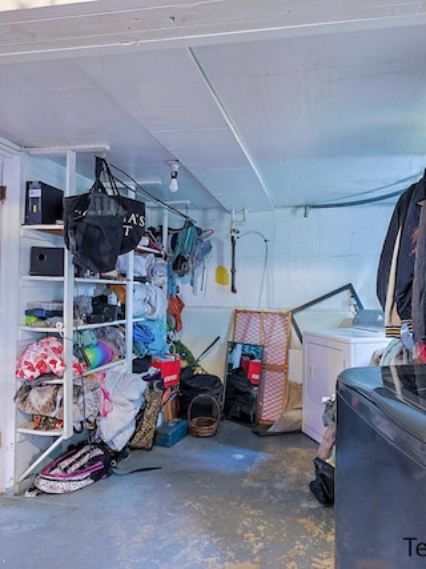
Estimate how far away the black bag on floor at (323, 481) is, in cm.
221.5
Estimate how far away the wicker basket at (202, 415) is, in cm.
340.6
